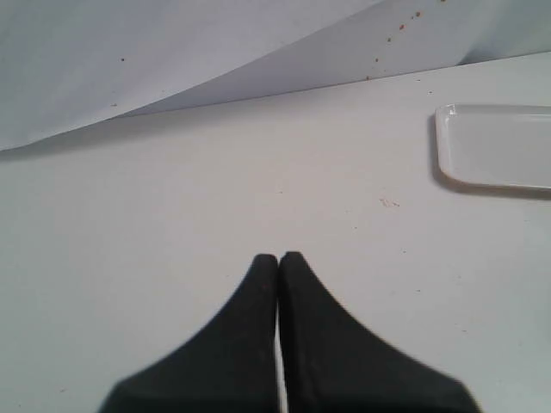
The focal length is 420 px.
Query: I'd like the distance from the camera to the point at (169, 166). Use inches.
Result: 20.1 inches
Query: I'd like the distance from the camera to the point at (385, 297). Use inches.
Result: 12.5 inches
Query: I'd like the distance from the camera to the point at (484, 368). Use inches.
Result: 10.4 inches
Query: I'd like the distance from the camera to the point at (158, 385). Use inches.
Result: 2.4 inches
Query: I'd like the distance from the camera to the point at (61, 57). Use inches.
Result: 20.6 inches
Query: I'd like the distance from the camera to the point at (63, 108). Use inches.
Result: 22.2 inches
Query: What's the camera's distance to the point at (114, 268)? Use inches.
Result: 14.9 inches
